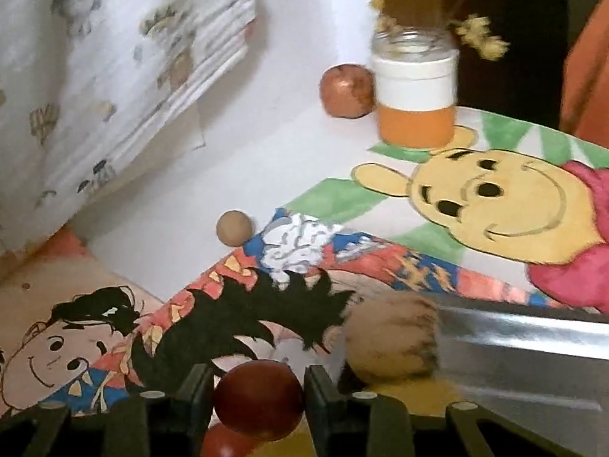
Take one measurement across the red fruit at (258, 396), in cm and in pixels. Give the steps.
Actual size ≈ 2.4 cm
Opposite edges: (258, 360), (258, 439)
Apparent size = 439 - 360 = 79 px
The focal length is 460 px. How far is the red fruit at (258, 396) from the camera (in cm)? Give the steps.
Distance = focal length · actual size / apparent size = 460 · 2.4 / 79 = 14.0 cm
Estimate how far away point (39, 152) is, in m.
0.31
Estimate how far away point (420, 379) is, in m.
0.20
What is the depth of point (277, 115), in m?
0.49
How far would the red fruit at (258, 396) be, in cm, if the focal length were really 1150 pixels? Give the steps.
Distance = focal length · actual size / apparent size = 1150 · 2.4 / 79 = 34.9 cm
